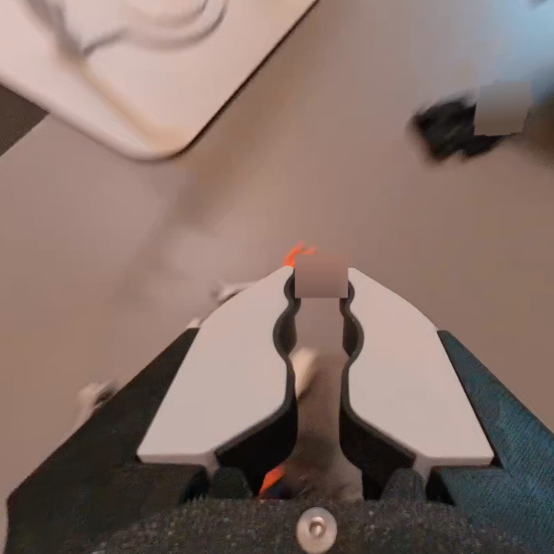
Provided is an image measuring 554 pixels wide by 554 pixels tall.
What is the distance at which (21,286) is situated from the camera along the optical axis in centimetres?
20.8

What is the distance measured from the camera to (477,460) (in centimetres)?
5.6

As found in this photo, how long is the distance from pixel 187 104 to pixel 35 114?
0.093 metres

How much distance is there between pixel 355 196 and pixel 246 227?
0.076 m

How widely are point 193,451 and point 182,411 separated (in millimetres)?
10

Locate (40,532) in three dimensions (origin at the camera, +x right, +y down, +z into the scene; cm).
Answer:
(-3.5, 3.9, 5.5)

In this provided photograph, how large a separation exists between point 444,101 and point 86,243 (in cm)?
26.3

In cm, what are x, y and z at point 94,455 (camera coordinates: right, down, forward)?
(-3.2, 3.3, 6.5)

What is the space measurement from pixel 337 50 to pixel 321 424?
10.64 inches

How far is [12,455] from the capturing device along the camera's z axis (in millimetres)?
179

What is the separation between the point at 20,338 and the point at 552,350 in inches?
12.25

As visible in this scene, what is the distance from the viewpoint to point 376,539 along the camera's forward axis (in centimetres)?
4.4

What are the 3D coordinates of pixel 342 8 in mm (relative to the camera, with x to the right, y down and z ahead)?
(55, -214, 281)

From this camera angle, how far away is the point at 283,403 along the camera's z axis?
2.82 inches

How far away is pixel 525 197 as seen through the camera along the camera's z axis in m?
0.229

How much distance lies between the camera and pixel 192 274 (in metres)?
0.211

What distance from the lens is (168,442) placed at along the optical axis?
6.6 centimetres

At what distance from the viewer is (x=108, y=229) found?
0.220 m
